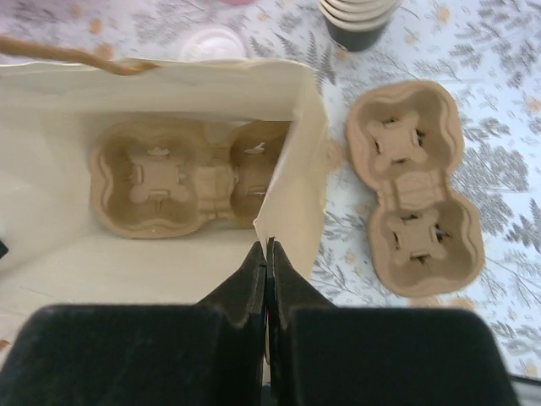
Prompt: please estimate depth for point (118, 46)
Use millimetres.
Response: About 445 mm

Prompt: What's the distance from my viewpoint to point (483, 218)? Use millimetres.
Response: About 379 mm

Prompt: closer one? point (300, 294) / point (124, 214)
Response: Point (300, 294)

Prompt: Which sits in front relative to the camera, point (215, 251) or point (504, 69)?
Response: Point (215, 251)

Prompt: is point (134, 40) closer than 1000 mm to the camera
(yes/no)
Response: Yes

